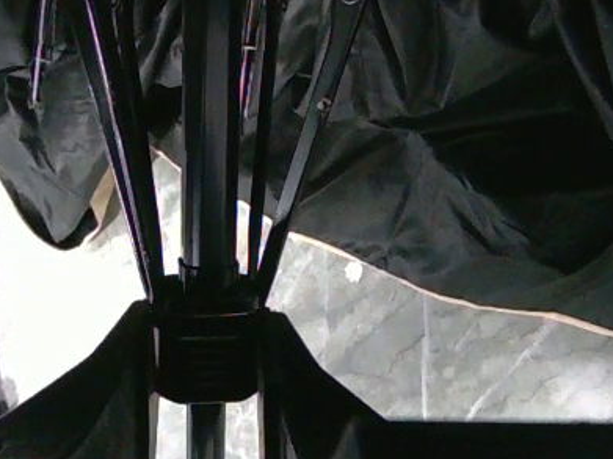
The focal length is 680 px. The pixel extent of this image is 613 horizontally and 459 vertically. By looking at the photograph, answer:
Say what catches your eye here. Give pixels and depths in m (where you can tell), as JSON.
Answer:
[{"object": "black runner block", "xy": [207, 337], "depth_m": 0.127}, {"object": "ribs", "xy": [108, 110]}]

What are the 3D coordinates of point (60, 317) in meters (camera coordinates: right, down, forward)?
(-0.146, 0.052, 0.389)

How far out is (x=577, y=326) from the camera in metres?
0.172

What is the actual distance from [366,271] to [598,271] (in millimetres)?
72

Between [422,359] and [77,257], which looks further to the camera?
[77,257]

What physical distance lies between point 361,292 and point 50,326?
252 millimetres

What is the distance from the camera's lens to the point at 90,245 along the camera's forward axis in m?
0.358

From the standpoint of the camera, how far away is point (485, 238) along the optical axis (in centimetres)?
19.0

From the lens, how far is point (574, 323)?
0.173m

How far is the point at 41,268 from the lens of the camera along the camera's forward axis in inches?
16.01

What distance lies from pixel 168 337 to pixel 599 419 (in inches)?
4.27

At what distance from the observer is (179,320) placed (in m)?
0.125

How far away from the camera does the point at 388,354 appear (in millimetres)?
215

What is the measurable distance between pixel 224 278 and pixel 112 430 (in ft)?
0.148

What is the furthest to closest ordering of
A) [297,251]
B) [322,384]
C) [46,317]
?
[46,317] → [297,251] → [322,384]

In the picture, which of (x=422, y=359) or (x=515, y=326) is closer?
(x=515, y=326)

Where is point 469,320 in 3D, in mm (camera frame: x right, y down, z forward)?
(45, 25, 193)

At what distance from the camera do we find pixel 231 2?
11.0cm
